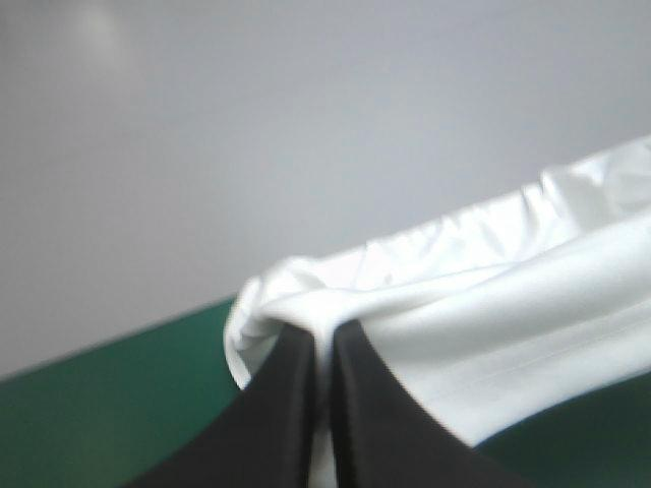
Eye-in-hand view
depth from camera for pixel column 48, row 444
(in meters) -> Approx. 0.40 m.
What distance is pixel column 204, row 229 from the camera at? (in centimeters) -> Approx. 53 cm.
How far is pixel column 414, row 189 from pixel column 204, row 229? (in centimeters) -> Approx. 22 cm.
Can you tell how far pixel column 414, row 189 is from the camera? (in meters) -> Approx. 0.53 m.
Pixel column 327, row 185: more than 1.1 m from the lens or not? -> No.
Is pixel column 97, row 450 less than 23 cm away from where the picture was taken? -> No.
